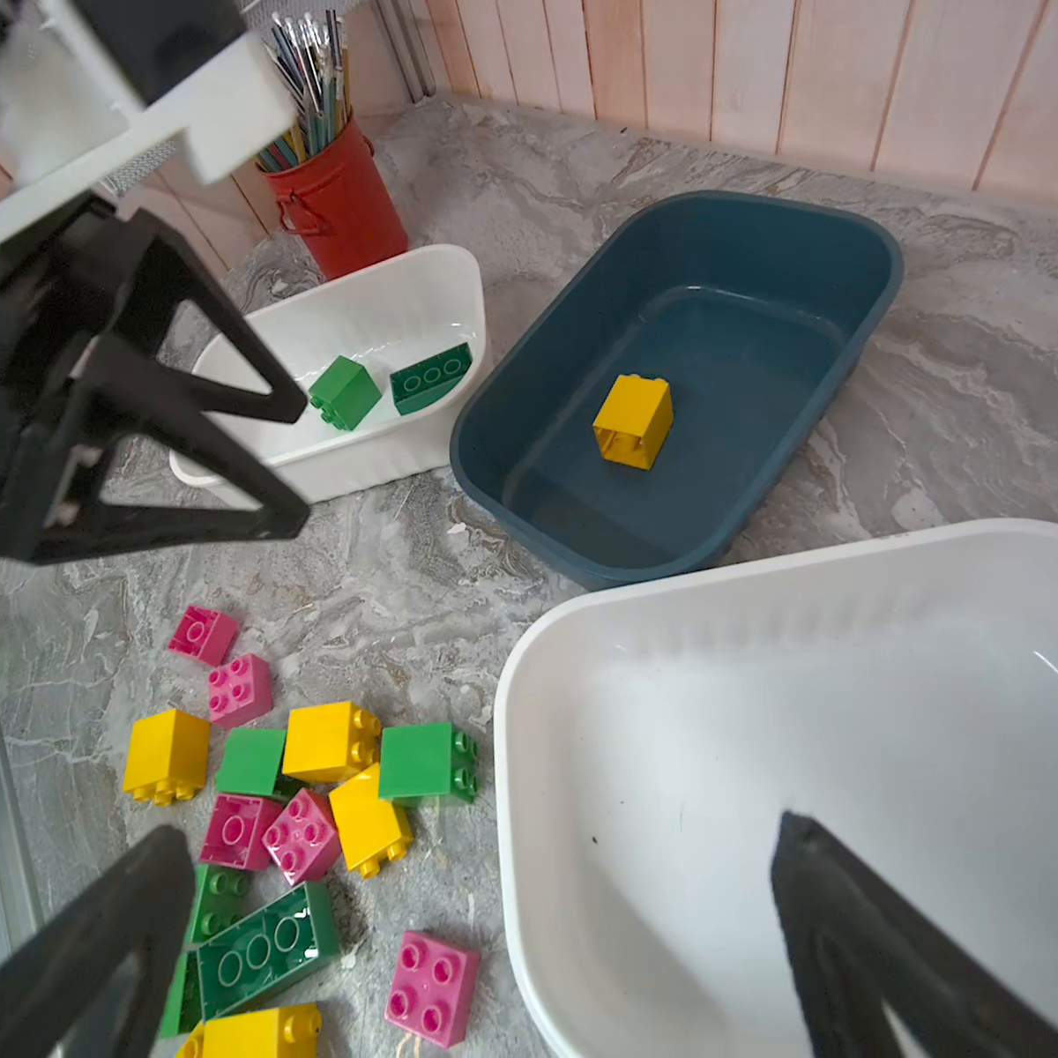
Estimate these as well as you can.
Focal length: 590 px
1. Suppose the gripper picks items starting from the bottom of the frame and working up. Which of the pink lego near column 428, row 1008 or the green lego near column 428, row 755 does it pick second?
the green lego
2. If fog creeps into the image from the top edge, which of the pink lego near column 428, row 1008 or the green lego near column 428, row 755 is swallowed first?
the green lego
